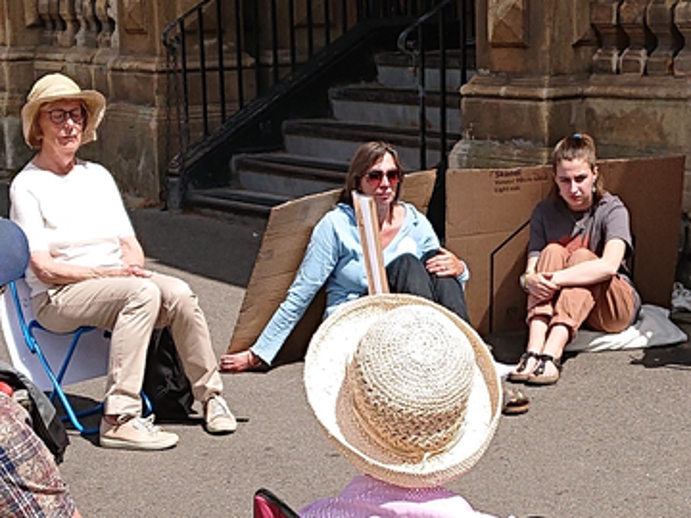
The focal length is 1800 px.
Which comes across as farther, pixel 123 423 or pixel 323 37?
pixel 323 37

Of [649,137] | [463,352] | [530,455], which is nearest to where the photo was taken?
[463,352]

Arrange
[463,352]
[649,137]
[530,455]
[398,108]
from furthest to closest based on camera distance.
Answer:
[398,108]
[649,137]
[530,455]
[463,352]

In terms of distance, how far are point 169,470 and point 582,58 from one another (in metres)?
4.01

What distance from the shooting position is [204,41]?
1365 cm

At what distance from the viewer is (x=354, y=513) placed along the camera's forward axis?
3.17 metres

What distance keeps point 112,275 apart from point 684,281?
3240 millimetres

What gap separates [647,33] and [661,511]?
13.4ft

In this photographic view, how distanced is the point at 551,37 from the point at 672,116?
35.5 inches

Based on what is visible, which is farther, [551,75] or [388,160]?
[551,75]

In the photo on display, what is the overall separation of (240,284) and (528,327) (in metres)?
2.65

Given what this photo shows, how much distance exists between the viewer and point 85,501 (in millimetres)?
6567

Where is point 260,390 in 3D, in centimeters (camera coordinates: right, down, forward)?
(-38, 59, 808)

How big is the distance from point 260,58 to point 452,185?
589cm

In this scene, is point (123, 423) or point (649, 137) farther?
point (649, 137)

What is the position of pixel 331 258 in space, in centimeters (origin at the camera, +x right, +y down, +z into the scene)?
(-6, 0, 785)

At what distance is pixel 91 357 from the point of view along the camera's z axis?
7528 mm

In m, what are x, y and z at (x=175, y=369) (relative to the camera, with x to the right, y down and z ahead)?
(-0.71, 0.46, 7.55)

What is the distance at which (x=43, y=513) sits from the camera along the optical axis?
3.48 meters

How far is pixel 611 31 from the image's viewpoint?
9700mm

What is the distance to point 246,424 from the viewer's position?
24.7 feet

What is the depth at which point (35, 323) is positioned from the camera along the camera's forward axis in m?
7.41

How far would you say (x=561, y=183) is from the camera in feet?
26.8
